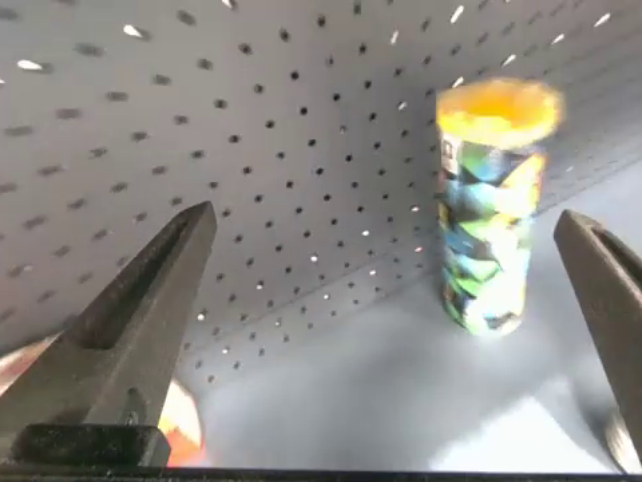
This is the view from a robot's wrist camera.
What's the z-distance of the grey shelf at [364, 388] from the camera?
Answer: 0.371 m
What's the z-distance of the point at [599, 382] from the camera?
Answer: 0.341 m
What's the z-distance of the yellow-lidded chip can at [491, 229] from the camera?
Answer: 0.302 m
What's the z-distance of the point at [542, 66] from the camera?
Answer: 0.361 m
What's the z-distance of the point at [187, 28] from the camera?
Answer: 0.237 m
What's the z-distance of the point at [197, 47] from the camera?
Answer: 0.243 m
